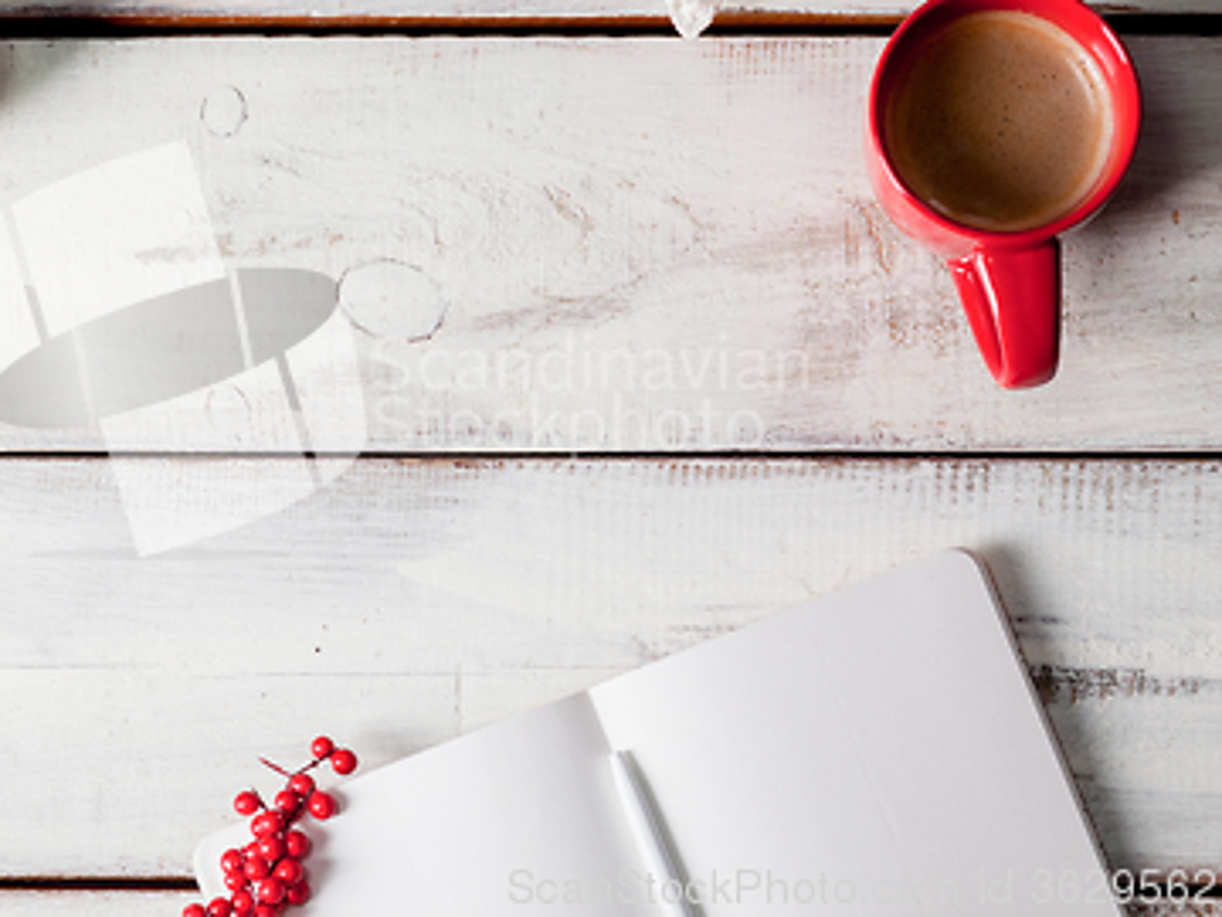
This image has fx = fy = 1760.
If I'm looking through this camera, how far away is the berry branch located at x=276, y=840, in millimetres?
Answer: 612 millimetres
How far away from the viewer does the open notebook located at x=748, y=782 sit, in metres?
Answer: 0.614 metres
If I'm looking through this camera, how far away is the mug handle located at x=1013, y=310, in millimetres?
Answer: 573 millimetres
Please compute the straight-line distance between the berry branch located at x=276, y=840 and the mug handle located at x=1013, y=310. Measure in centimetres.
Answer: 30.5 centimetres
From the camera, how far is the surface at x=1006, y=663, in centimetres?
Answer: 61.8 centimetres
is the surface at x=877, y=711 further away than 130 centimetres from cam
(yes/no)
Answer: no
